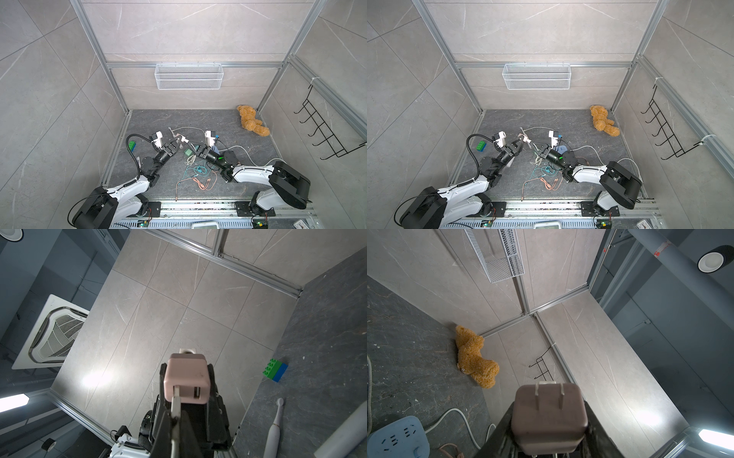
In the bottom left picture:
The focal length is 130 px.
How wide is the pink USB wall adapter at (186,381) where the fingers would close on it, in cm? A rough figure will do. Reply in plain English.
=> The real width of the pink USB wall adapter at (186,381) is roughly 4 cm.
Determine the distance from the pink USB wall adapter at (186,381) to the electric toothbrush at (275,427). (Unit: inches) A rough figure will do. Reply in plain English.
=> The distance from the pink USB wall adapter at (186,381) to the electric toothbrush at (275,427) is 16 in.
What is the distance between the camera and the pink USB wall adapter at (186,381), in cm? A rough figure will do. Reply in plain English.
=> Measured from the camera, the pink USB wall adapter at (186,381) is 11 cm away.
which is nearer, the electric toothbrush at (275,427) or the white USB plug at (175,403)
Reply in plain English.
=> Of the electric toothbrush at (275,427) and the white USB plug at (175,403), the camera is closer to the white USB plug.
